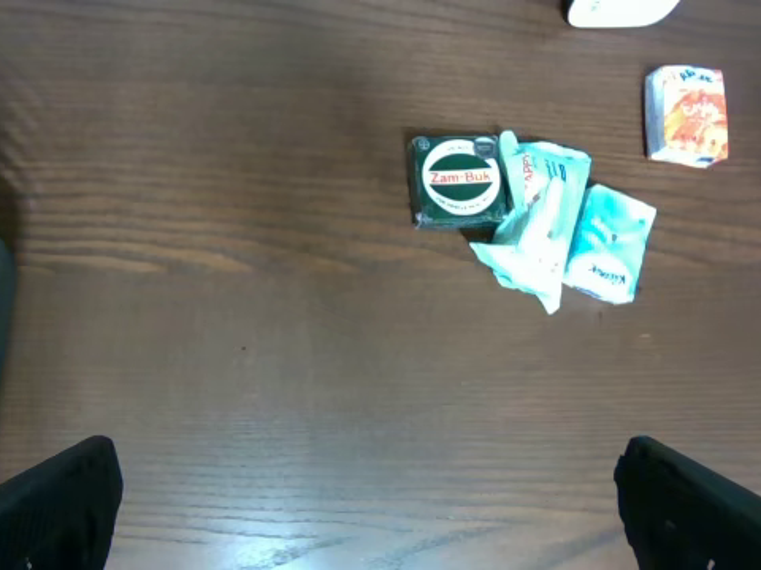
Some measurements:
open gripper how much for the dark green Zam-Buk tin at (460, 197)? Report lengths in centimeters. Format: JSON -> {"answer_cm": 6.4}
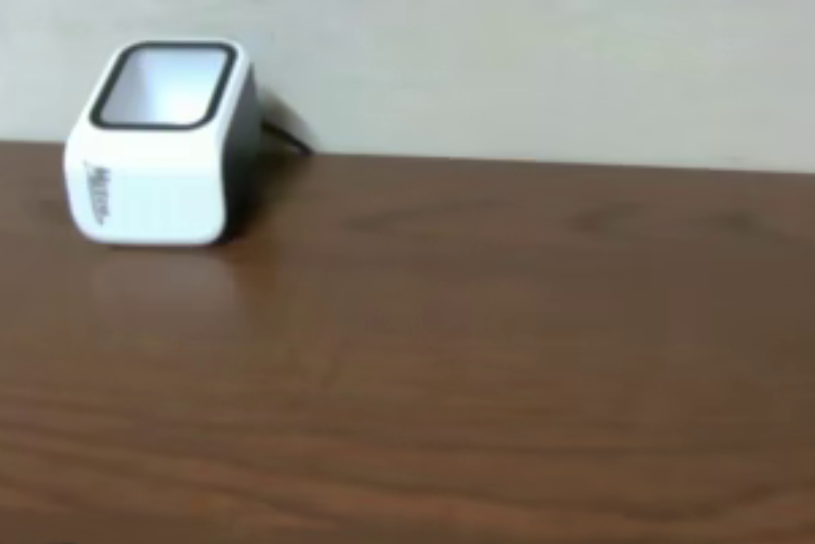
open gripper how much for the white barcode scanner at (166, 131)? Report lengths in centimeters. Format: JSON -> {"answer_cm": 10.1}
